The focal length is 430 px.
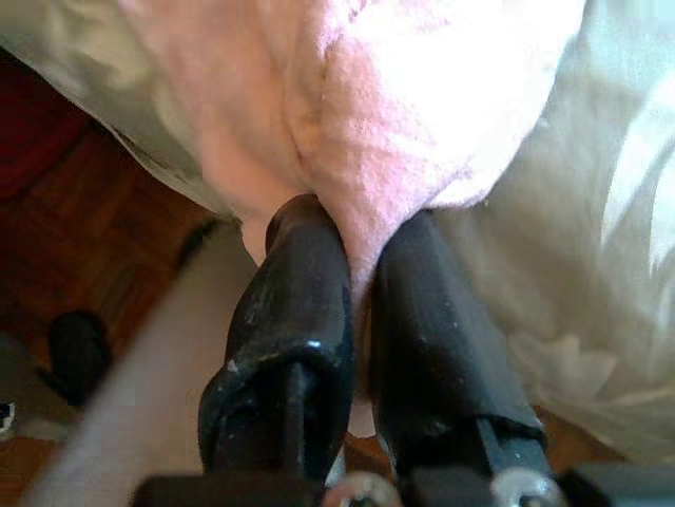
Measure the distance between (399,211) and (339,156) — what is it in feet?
0.041

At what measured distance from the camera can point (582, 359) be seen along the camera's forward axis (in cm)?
19.2

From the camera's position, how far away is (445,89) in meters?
0.067

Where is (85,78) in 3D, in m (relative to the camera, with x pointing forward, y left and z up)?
(0.189, 0.112, 0.078)

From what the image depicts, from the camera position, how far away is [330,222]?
6.5 cm

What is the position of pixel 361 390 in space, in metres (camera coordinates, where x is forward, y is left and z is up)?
(0.070, -0.005, -0.024)

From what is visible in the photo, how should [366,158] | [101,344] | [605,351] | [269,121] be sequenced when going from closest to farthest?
1. [366,158]
2. [269,121]
3. [605,351]
4. [101,344]

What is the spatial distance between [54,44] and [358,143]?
190 mm

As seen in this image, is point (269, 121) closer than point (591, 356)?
Yes

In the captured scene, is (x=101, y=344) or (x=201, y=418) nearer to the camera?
(x=201, y=418)

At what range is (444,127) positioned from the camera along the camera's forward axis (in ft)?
0.218

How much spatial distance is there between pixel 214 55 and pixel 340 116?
0.216 ft

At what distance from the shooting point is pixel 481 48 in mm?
73

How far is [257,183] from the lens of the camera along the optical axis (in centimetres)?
10.7

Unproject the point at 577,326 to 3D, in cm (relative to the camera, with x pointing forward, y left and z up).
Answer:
(17.7, -10.5, -3.3)

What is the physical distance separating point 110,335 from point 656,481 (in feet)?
2.206

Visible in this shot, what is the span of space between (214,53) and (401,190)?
7.8cm

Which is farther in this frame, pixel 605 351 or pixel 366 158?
pixel 605 351

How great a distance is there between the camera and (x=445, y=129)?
6.6 cm

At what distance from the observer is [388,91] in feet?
0.206

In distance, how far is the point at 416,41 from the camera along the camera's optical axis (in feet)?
0.217

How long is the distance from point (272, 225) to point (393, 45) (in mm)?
35

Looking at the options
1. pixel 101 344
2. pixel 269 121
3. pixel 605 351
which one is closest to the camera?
pixel 269 121
